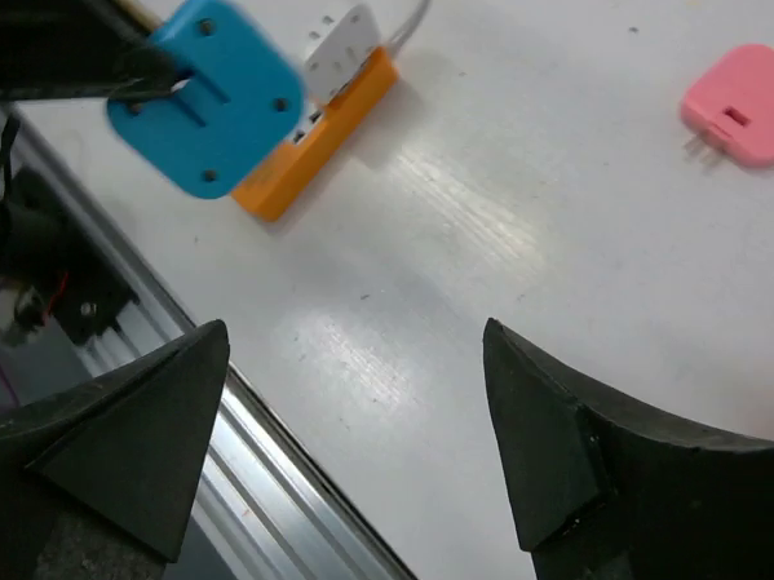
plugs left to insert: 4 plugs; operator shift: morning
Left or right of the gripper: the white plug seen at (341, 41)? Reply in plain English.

Left, that's it.

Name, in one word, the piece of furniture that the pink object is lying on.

Table

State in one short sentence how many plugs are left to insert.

There are 4 plugs left to insert.

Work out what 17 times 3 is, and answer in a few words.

It is 51.

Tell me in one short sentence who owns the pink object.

The photo can't show who owns the pink object.

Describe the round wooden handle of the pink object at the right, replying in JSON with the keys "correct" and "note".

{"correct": false, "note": "The pink object has no round wooden handle in view; it has metal prongs sticking out."}

